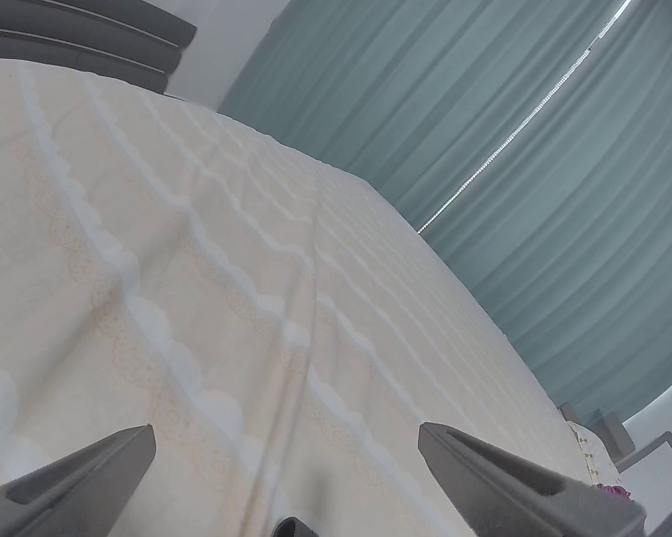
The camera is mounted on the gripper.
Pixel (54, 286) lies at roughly 9.0 centimetres from the camera.
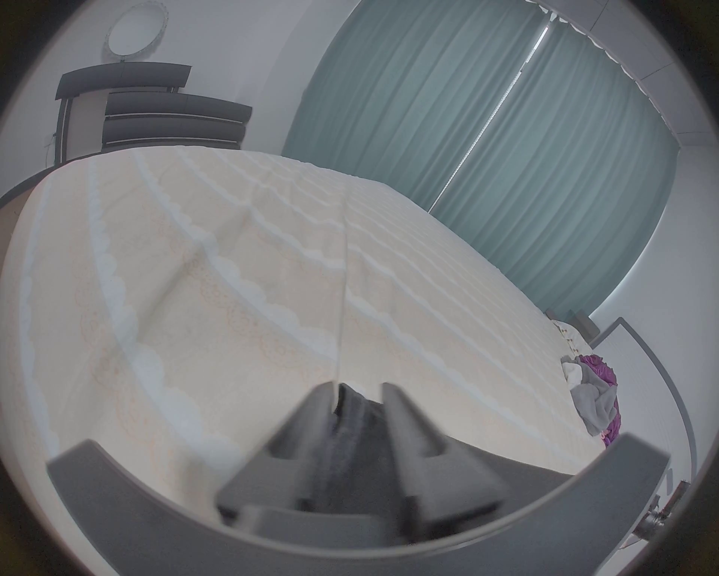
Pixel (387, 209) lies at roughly 53.6 centimetres from the camera.
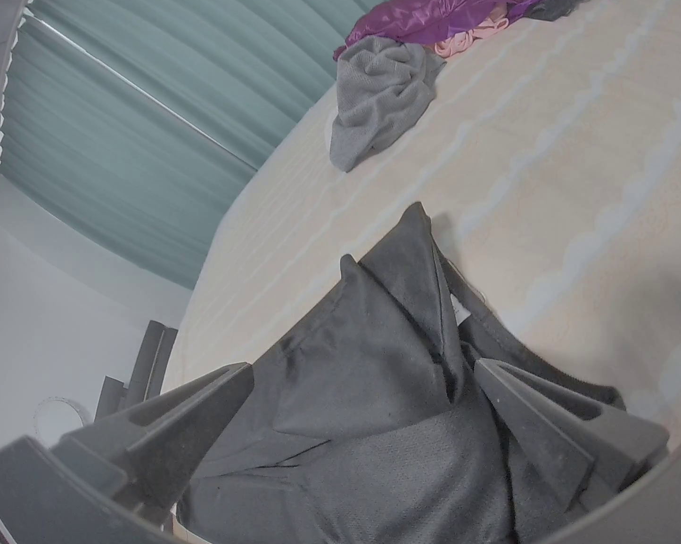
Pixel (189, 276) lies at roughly 222.1 centimetres from the camera.
